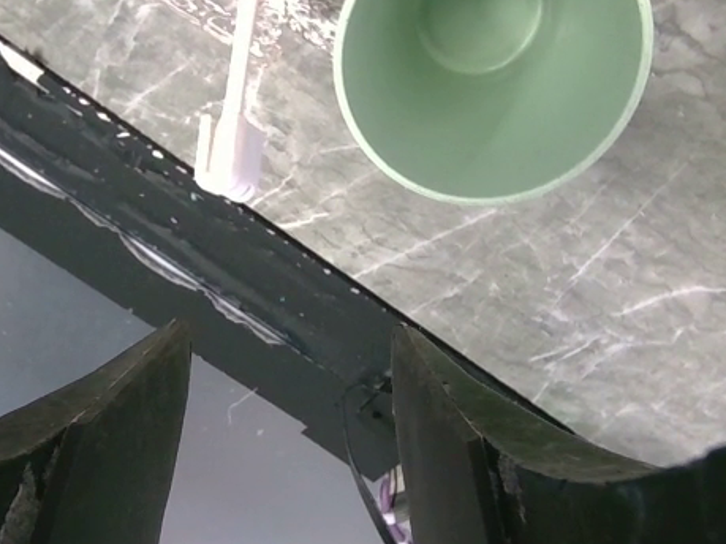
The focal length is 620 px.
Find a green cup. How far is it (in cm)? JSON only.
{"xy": [492, 57], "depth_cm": 29.4}
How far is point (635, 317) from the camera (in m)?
0.347
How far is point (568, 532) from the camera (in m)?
0.051
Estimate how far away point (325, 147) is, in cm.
34.0
